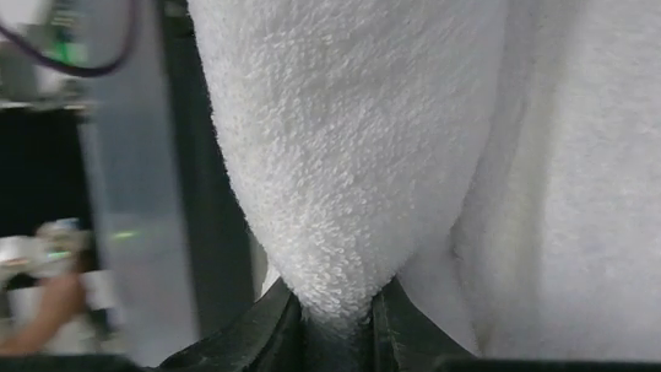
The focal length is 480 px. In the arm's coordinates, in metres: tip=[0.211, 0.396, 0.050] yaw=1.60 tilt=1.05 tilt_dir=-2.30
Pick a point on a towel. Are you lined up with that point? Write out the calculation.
Towel: at (351, 152)
Where the gripper would land if lowered straight down: (435, 246)
Gap right in the image ≈ 0.027 m (measured in the arm's xy plane; from this camera angle, the point appears left of the landing spot)
Gap up in the image ≈ 0.040 m
Image right, in the arm's axes = (cos(yaw), sin(yaw)) = (cos(1.60), sin(1.60)) = (-0.029, 1.000)
Image up, in the arm's axes = (-sin(yaw), cos(yaw)) = (-1.000, -0.029)
Move = gap right · image right + gap up · image up = 0.027 · (-0.029, 1.000) + 0.040 · (-1.000, -0.029) = (-0.041, 0.026) m
Goal = tip + move = (0.211, 0.396) + (-0.041, 0.026) = (0.170, 0.422) m
Length of the move = √((-0.041)² + 0.026²) = 0.049 m
Lined up (within 0.02 m)? 0.049 ≥ 0.02, so no
